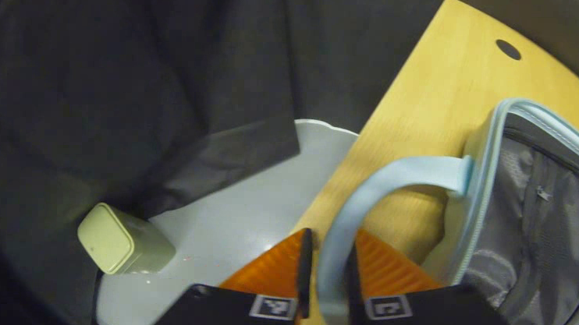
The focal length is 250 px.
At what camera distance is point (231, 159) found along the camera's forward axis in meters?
0.757

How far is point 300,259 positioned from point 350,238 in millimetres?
30

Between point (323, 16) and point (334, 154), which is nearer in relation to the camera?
point (323, 16)

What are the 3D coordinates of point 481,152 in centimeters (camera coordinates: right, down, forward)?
(11.9, -0.3, 12.2)

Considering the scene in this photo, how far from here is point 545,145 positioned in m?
0.135

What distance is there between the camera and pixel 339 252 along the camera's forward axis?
0.398ft

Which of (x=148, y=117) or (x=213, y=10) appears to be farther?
(x=148, y=117)

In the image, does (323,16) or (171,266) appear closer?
(323,16)

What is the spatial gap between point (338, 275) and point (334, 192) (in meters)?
0.077

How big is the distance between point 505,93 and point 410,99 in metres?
0.154

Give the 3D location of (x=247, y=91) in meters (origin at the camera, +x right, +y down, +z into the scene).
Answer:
(-0.110, -0.200, 0.603)

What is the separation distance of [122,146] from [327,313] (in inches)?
21.00

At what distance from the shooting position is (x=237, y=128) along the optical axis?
68.7 cm

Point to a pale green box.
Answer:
(119, 238)

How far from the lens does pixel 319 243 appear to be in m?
0.162

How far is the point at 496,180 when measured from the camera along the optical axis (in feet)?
0.472

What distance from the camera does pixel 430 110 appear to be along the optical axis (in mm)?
209

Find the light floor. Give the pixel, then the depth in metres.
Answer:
(222,233), 0.841 metres

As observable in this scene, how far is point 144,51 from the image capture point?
13.71 inches
